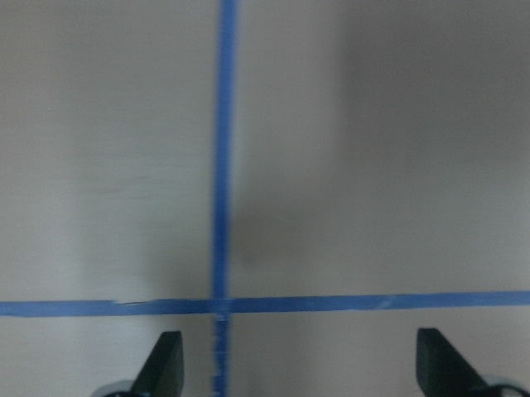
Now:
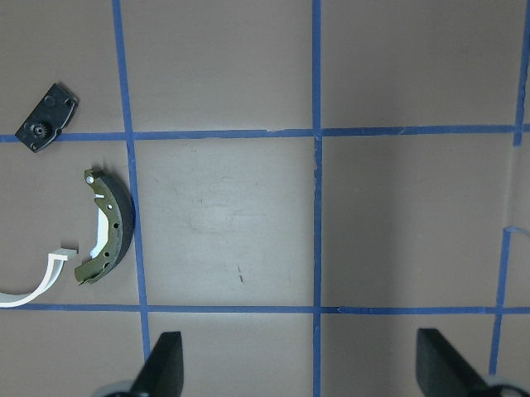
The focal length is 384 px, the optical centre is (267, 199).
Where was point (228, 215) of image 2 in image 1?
out of view
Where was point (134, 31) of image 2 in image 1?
out of view
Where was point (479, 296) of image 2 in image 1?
out of view
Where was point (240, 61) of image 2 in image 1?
[17, 167]
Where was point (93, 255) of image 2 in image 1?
out of view
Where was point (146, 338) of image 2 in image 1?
out of view
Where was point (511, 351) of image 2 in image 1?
out of view
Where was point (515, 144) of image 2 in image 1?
out of view
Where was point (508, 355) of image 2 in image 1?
out of view
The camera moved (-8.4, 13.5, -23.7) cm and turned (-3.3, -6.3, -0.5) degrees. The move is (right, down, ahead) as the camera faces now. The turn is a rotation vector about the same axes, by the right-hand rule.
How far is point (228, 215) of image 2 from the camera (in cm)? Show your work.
Match in image 1: out of view, so can't triangulate
Estimated depth ≈ 50.3 cm
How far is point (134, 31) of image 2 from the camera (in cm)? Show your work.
Match in image 1: out of view, so can't triangulate
Estimated depth ≈ 46.4 cm
